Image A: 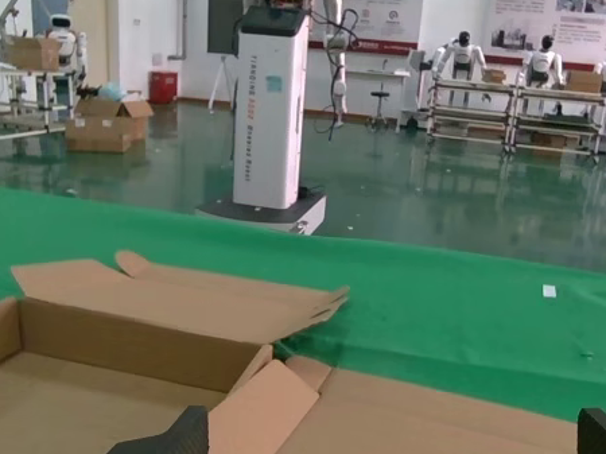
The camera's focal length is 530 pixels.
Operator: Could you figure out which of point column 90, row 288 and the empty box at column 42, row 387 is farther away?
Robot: point column 90, row 288
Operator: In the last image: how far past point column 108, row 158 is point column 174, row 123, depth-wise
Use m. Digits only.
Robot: 1.53
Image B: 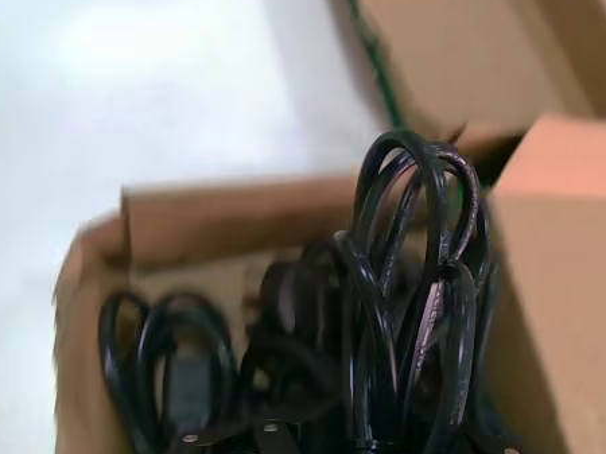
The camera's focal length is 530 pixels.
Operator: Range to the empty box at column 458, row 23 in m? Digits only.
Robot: 0.41
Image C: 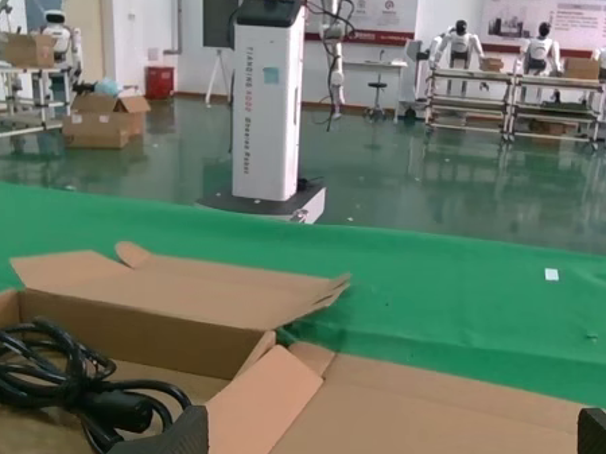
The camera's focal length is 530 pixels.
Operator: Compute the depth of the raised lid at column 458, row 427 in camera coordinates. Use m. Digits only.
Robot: 0.39
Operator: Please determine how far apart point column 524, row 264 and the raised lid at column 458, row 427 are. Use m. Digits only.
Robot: 0.38
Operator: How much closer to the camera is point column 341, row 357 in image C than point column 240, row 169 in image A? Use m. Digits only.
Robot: 2.12
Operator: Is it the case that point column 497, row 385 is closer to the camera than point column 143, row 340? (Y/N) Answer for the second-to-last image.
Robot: N.
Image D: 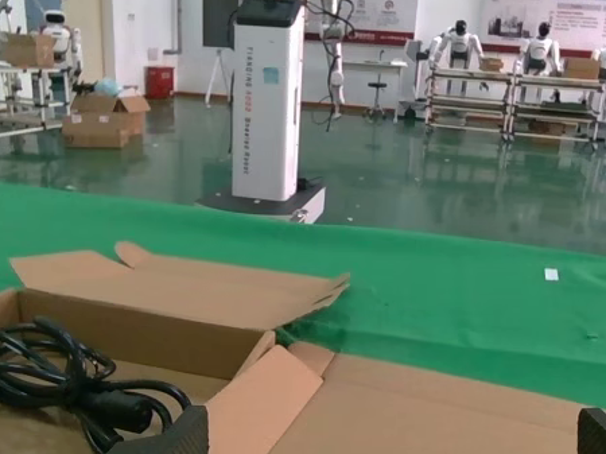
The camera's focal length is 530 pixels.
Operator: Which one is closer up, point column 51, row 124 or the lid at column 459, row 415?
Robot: lid at column 459, row 415
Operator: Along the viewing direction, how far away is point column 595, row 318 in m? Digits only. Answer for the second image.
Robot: 0.30
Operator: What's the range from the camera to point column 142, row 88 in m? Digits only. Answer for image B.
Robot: 0.34
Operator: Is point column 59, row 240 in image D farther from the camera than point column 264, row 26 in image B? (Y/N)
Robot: Y.
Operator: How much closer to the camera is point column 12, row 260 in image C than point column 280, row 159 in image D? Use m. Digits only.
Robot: 2.06
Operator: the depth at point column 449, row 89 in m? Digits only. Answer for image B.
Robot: 0.38
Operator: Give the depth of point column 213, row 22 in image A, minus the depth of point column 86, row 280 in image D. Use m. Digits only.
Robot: 6.15
